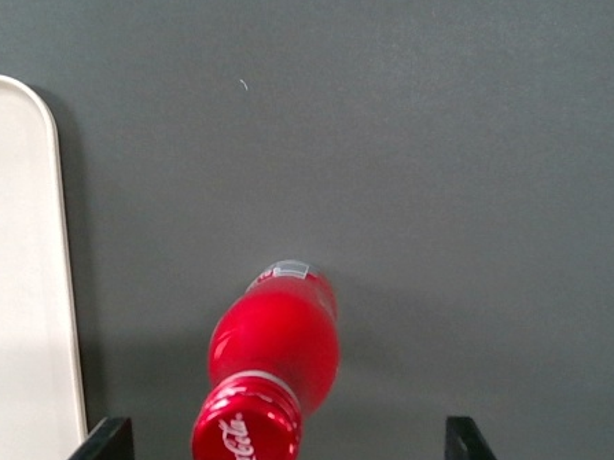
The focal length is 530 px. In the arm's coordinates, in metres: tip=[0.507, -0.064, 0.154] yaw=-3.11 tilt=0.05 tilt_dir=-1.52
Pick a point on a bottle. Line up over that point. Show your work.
Bottle: pixel (271, 370)
Spot straight below the gripper: (283, 426)
Gap right in the image: about -0.004 m
Gap up in the image: about 0.015 m
Image right, in the arm's axes = (cos(yaw), sin(yaw)) = (cos(-3.11), sin(-3.11)) = (-1.000, -0.032)
Image up, in the arm's axes = (-sin(yaw), cos(yaw)) = (0.032, -1.000)
Move = gap right * image right + gap up * image up = -0.004 * (-1.000, -0.032) + 0.015 * (0.032, -1.000) = (0.004, -0.015) m
Target = tip + move = (0.507, -0.064) + (0.004, -0.015) = (0.511, -0.079) m
Distance to move = sqrt(0.004^2 + (-0.015)^2) = 0.016 m
Already lined up (within 0.02 m)? 0.016 < 0.02, so yes
